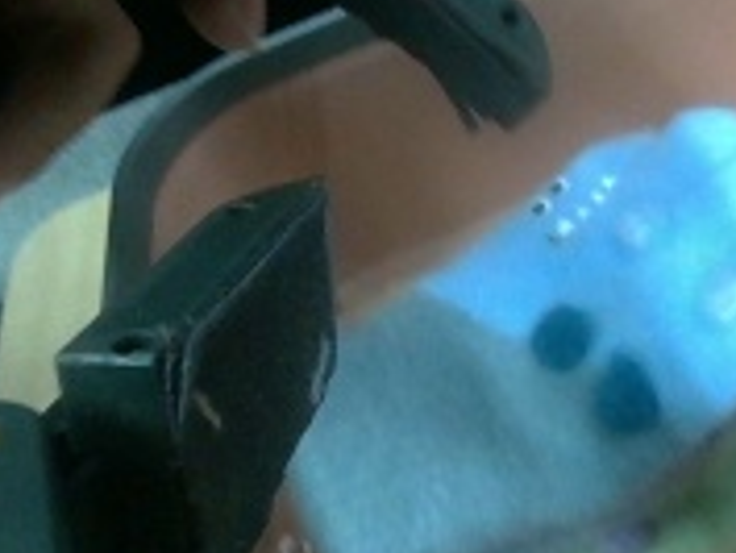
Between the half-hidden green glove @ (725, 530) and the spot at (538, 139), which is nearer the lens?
The half-hidden green glove @ (725, 530)
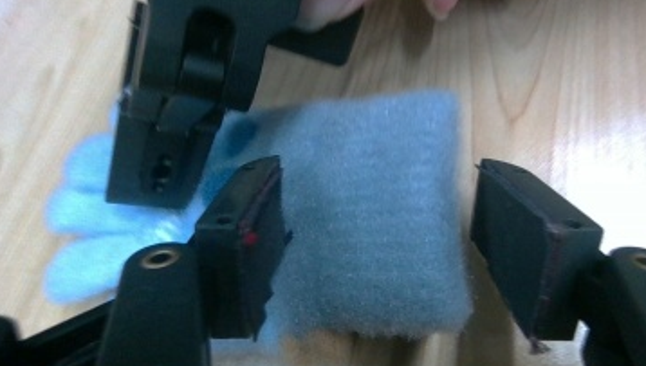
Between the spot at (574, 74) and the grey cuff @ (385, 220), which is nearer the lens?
The grey cuff @ (385, 220)
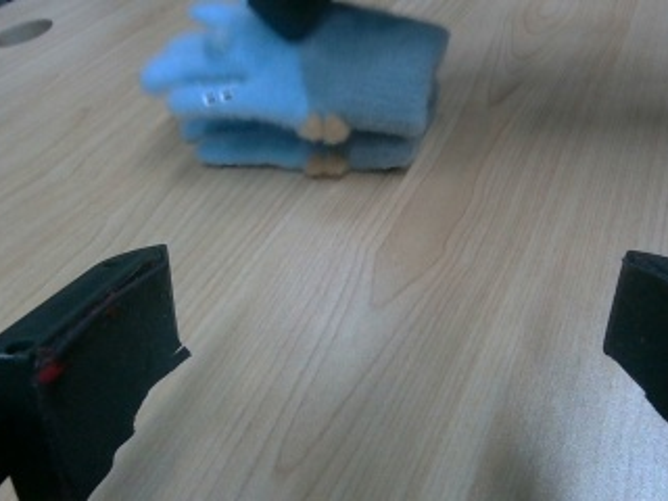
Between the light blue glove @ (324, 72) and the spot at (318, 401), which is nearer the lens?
The spot at (318, 401)
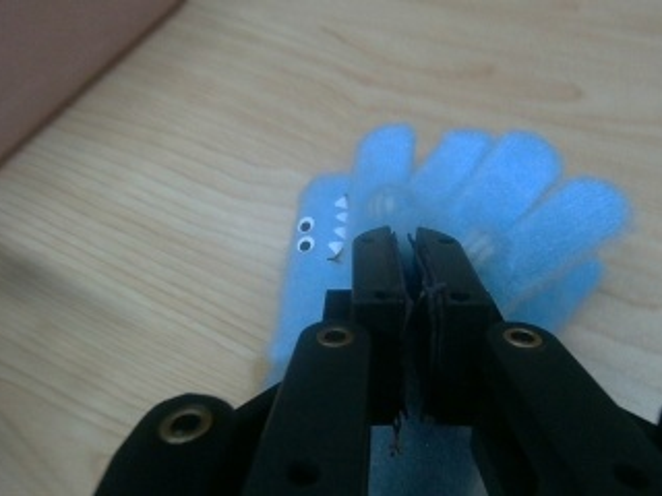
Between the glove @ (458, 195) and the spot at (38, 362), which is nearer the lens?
The glove @ (458, 195)
